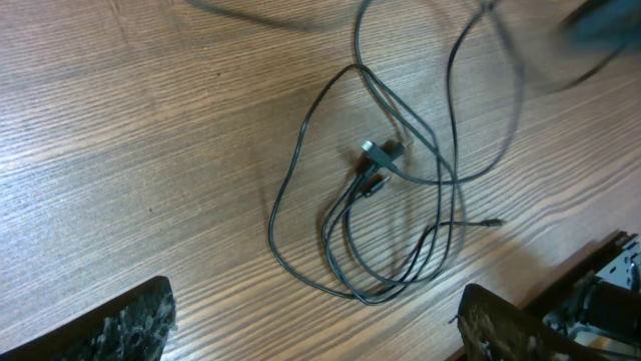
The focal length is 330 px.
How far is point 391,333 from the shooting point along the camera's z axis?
0.343 metres

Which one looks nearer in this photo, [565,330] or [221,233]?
[221,233]

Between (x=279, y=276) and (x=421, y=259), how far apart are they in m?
0.157

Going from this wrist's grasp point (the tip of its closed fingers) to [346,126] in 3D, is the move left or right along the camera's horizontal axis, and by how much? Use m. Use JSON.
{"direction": "right", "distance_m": 0.024}

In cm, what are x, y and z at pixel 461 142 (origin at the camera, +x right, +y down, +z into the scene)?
(15.3, -4.2, 35.5)

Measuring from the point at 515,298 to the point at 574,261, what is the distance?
12.7 cm

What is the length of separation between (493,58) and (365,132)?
18.6 centimetres

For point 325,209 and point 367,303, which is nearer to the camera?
point 325,209

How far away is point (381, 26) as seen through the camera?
0.302 m

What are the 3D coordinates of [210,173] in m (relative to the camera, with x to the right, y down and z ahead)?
(-0.087, -0.006, 0.255)

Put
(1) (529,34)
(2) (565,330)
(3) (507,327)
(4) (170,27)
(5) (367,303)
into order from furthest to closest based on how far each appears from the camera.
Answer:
(2) (565,330) → (1) (529,34) → (5) (367,303) → (4) (170,27) → (3) (507,327)

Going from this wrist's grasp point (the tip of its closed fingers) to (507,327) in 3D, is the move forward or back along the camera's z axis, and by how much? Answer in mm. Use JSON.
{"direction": "back", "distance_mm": 22}

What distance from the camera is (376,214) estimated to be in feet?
1.051

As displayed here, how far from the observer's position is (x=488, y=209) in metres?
0.383

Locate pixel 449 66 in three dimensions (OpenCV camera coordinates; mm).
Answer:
(134, -120, 338)

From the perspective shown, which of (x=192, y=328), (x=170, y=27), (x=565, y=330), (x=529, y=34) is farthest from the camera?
(x=565, y=330)

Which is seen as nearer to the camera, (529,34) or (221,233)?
(221,233)

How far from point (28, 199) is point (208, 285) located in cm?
13.5

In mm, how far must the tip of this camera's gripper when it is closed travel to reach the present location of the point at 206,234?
187

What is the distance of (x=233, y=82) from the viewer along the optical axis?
0.837 ft

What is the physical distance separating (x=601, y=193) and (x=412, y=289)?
0.355 meters

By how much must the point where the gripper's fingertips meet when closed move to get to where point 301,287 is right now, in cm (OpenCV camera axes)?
(-1.7, 6.3, 20.1)

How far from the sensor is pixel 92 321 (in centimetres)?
6.5

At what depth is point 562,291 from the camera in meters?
0.431

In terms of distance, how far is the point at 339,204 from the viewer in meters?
0.303

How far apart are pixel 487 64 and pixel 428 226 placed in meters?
0.192

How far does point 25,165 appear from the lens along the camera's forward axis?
20.9 cm
